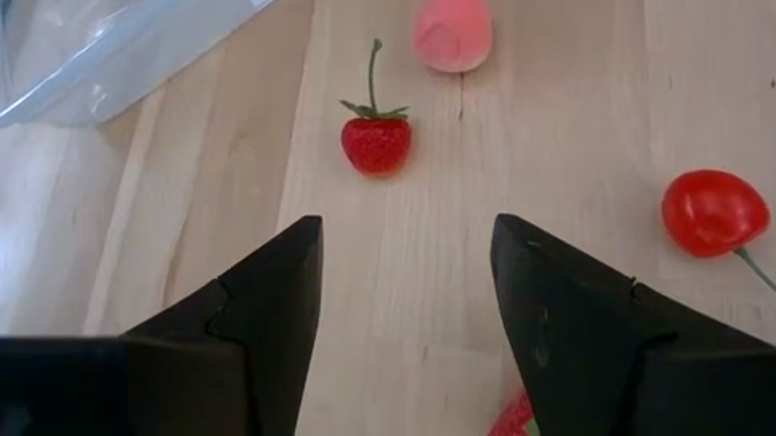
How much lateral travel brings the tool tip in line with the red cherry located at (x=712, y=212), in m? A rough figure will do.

right 0.09 m

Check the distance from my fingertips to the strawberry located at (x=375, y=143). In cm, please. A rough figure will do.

9 cm

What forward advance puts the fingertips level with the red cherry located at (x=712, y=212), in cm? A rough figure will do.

3 cm

